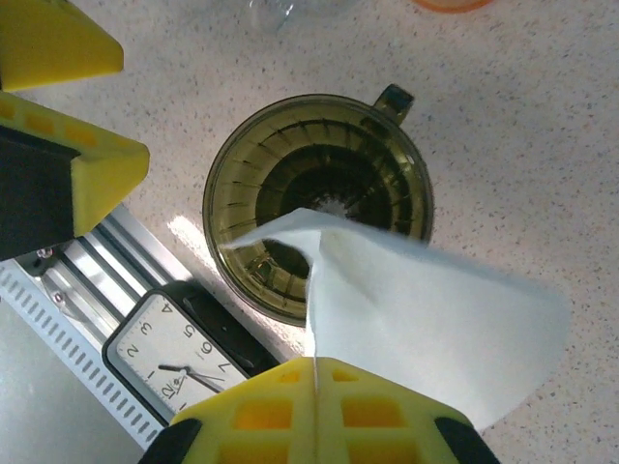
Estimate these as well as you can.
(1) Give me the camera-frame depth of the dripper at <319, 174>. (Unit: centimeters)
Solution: Around 20.9 cm.
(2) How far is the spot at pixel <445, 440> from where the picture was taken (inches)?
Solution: Approximately 2.2 in.
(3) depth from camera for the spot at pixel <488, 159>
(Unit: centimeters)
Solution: About 31.7 cm.
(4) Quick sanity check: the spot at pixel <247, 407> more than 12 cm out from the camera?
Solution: no
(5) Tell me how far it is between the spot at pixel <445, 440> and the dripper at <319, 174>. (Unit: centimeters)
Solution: About 16.7 cm.
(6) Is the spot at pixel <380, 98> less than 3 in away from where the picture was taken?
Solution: no
